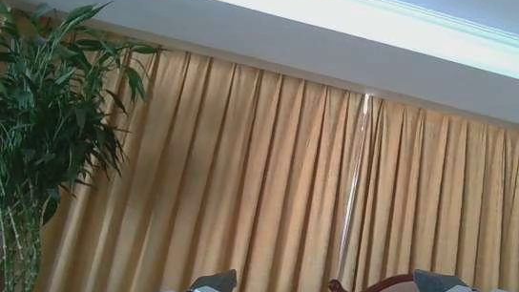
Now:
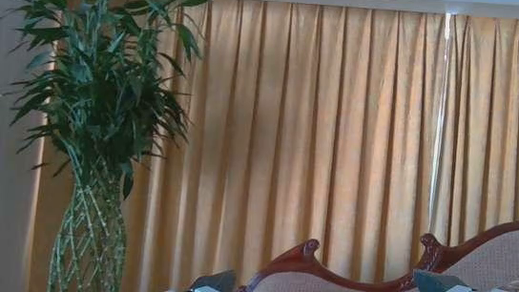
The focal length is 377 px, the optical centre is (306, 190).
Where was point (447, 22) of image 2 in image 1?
[366, 101]
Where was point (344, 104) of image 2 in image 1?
[273, 158]
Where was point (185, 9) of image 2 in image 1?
[135, 54]
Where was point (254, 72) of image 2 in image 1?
[193, 118]
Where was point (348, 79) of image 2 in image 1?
[278, 136]
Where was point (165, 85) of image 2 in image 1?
[105, 120]
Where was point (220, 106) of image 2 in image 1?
[156, 144]
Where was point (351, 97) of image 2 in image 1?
[279, 153]
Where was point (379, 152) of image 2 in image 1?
[299, 203]
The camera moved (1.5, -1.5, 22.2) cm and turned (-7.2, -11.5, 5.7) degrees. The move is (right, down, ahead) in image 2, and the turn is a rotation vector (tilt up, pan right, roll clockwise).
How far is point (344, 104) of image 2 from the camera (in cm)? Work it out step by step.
Match in image 1: (273, 158)
Lens distortion: small
Corrected for the turn = (273, 158) rotated by (7.2, 11.5, -5.7) degrees = (344, 109)
Parallax in y = 109 − 104 = 5 px, too small to triangulate
Depth by eye ≈ 238.3 cm
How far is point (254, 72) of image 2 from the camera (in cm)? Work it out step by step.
Match in image 1: (193, 118)
Lens distortion: small
Corrected for the turn = (193, 118) rotated by (7.2, 11.5, -5.7) degrees = (261, 79)
Parallax in x = 261 − 254 = 7 px, too small to triangulate
Depth by eye ≈ 241.4 cm
